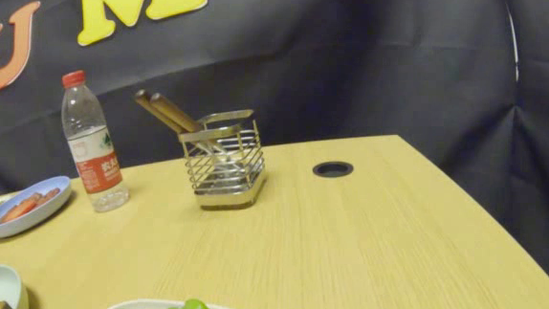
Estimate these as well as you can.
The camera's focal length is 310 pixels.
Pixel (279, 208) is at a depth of 344 mm.
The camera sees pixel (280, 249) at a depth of 259 mm.
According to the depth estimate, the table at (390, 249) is 232 mm from the camera.
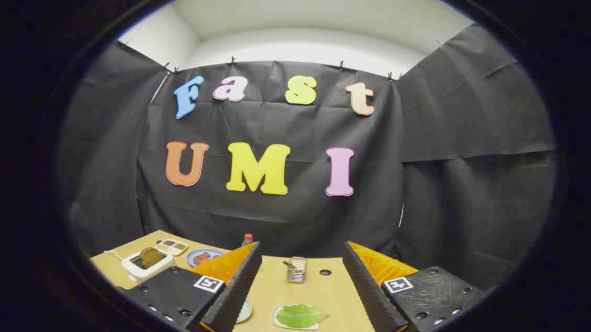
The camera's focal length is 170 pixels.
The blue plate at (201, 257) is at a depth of 582 mm.
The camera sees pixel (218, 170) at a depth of 917 mm.
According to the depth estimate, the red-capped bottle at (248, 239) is 567 mm from the camera.
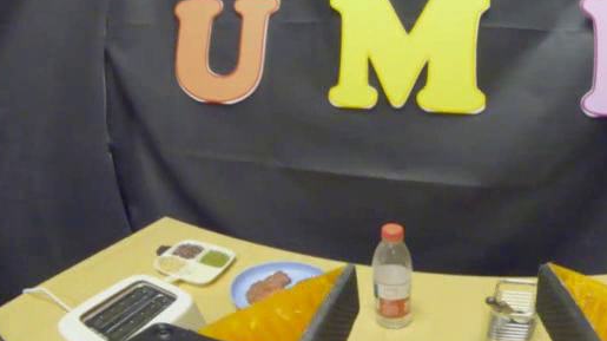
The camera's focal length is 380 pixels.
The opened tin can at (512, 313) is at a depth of 471 mm.
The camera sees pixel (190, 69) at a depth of 980 mm.
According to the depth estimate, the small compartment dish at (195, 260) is 820 mm from the camera.
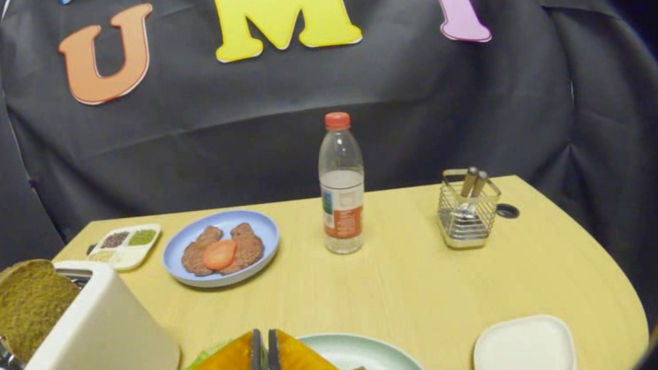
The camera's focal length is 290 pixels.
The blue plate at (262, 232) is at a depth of 486 mm.
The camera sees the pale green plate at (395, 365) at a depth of 220 mm.
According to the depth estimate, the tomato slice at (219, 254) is 407 mm from the camera.
